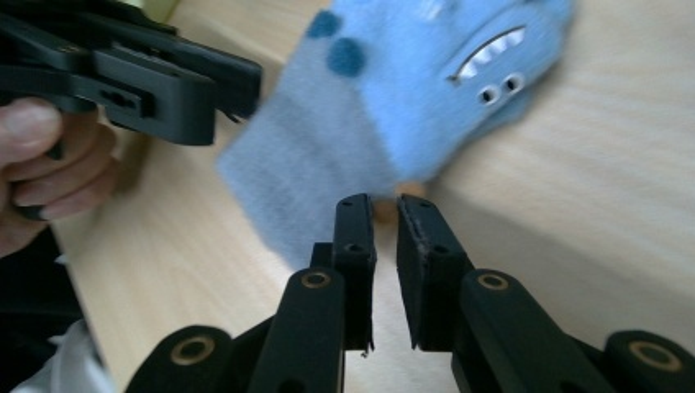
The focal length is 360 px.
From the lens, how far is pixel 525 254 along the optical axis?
0.100 meters

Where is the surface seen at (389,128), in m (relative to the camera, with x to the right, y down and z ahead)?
(0.012, -0.019, 0.099)

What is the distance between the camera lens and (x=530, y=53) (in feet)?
0.341

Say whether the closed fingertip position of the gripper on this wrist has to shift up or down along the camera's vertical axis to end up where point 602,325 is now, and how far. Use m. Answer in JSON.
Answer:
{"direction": "down", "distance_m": 0.026}

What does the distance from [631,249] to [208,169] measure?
173mm

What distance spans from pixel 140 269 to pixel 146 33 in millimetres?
121

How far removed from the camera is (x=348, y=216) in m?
0.081

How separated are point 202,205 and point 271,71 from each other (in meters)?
0.076

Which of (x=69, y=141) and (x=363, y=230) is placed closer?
(x=363, y=230)

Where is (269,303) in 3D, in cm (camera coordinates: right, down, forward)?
(-3.1, 4.3, 14.3)

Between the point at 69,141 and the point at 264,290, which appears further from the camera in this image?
the point at 69,141

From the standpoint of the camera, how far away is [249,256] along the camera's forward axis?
15.5 centimetres

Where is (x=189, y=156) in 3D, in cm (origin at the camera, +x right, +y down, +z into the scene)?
(-8.7, -2.2, 19.6)

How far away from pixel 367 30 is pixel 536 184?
0.220ft

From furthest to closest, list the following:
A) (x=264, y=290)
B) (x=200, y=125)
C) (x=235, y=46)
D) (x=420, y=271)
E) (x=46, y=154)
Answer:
(x=235, y=46) > (x=46, y=154) > (x=264, y=290) > (x=200, y=125) > (x=420, y=271)

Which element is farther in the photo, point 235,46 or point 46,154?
point 235,46

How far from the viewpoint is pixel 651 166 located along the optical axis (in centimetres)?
9.0

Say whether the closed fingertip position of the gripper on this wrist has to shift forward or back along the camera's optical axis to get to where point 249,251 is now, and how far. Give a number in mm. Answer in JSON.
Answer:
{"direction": "forward", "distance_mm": 43}

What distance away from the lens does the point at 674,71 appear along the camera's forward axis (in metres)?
0.092

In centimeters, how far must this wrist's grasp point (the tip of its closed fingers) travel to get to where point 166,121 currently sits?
7.5

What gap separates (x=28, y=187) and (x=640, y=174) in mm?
249

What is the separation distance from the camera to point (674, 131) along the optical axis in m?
0.089

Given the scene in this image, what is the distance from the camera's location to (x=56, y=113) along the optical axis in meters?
0.136

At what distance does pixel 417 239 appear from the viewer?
0.073 meters

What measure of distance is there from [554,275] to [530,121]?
46 mm

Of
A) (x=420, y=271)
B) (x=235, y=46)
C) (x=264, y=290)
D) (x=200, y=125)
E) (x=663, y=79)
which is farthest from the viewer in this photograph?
(x=235, y=46)

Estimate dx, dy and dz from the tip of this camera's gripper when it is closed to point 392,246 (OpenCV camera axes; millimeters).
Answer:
(6, 10, 5)
